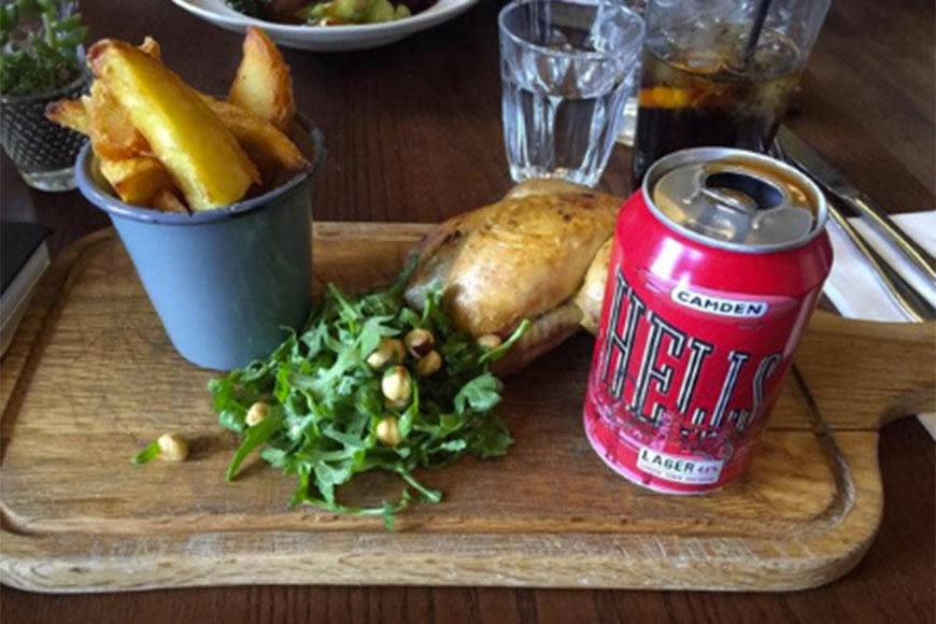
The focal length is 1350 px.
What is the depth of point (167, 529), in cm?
45.2
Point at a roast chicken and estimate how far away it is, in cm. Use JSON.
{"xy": [522, 266], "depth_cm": 49.2}
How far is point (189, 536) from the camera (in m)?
0.450
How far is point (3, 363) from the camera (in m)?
0.512
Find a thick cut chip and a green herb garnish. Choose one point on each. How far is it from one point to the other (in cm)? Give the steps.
Thick cut chip: at (176, 125), depth ≈ 43.8 cm
Green herb garnish: at (357, 402), depth ≈ 46.6 cm
Gap in the image plane ≈ 10.8 cm
Depth gap = 46.6 - 43.8 = 2.8 cm
Total distance = √(gap in the image plane² + depth gap²) = √(10.8² + 2.8²) = 11.2 cm
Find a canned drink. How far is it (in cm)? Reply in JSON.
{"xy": [704, 315], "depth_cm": 42.0}
